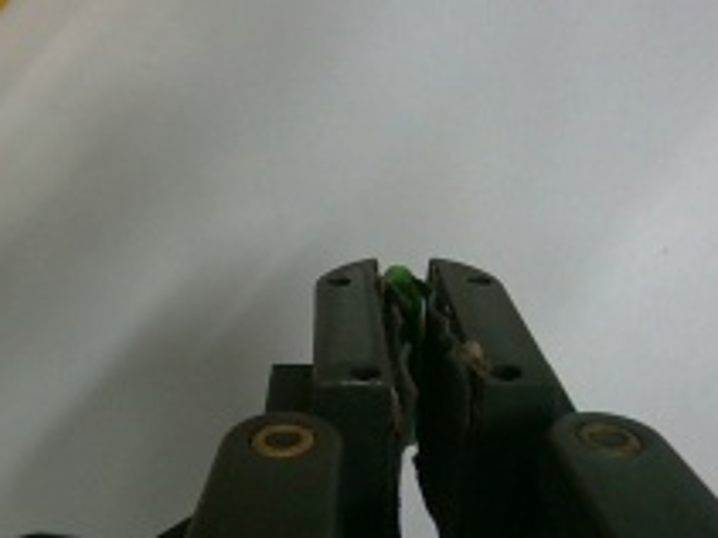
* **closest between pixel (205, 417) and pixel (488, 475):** pixel (488, 475)
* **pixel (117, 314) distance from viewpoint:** 0.139 m
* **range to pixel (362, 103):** 0.149 m
